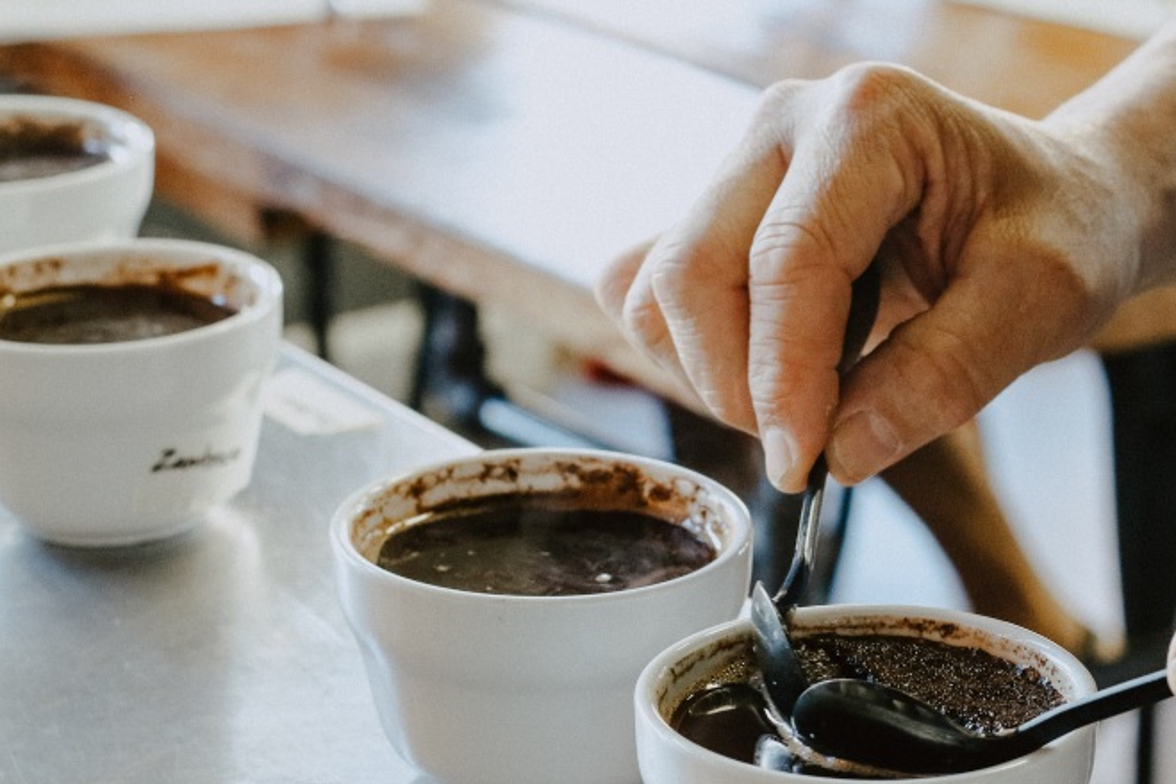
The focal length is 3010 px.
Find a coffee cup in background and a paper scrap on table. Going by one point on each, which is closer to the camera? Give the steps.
Coffee cup in background: pixel (530, 611), depth ≈ 66.5 cm
Paper scrap on table: pixel (313, 404), depth ≈ 96.1 cm
Depths: 66.5 < 96.1
Answer: coffee cup in background
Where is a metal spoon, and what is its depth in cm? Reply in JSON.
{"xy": [948, 742], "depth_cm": 60.6}
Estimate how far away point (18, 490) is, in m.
0.824
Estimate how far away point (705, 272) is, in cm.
71.2
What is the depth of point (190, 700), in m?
0.755
